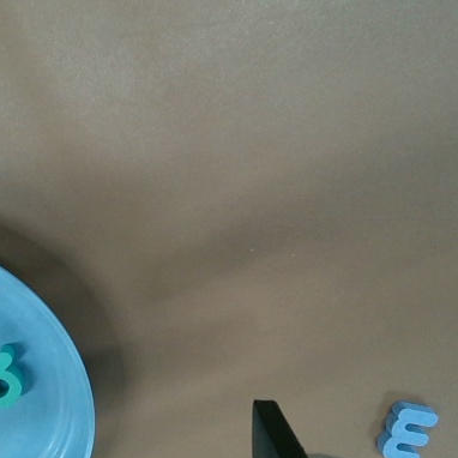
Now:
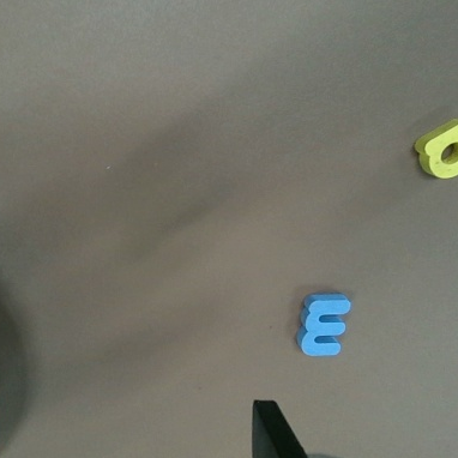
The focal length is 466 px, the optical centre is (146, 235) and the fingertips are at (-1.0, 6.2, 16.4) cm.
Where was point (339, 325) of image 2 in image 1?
[423, 437]
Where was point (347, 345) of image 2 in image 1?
out of view
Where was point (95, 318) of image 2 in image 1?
[197, 376]
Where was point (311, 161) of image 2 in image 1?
[427, 279]
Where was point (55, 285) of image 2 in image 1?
[170, 338]
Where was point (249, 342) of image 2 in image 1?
[333, 434]
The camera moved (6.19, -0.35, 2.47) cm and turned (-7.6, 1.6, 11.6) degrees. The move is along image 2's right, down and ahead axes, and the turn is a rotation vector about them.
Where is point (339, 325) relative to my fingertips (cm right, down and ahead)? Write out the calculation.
Match in image 1: (423, 437)
Lens distortion: small
Without the rotation = (423, 437) rotated by (7.6, -1.6, -11.6) degrees = (422, 311)
Shift in x = 422 - 339 = 83 px
Pixels from centre = 422 - 146 = 276 px
Depth = (focal length · move right - pixels from centre · move ahead) / shift = (466 · 6.19 - 276 · 2.47) / 83 = (2884.54 - 681.72) / 83 = 2202.82 / 83 = 26.5 cm
Right of the camera = (x - centre x) · depth / focal length = (339 - 146) · 26.5 / 466 = 11.0 cm
Down from the camera = (y - centre y) · depth / focal length = (325 - 235) · 26.5 / 466 = 5.1 cm
From the fingertips = (right, down, depth) - fingertips = (11.0, 5.1, 26.5) - (-1.0, 6.2, 16.4) = (12.0, -1.1, 10.1) cm
Would the fingertips close on that exact spot? no
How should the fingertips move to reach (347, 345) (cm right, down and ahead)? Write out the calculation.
Match in image 1: out of view, so can't triangulate
Depth ≈ 27.0 cm
Right of the camera = (x - centre x) · depth / focal length = (347 - 146) · 27.0 / 466 = 11.6 cm
Down from the camera = (y - centre y) · depth / focal length = (345 - 235) · 27.0 / 466 = 6.4 cm
From the fingertips = (right, down, depth) - fingertips = (11.6, 6.4, 27.0) - (-1.0, 6.2, 16.4) = (12.6, 0.2, 10.6) cm
Would the fingertips close on that exact spot? no
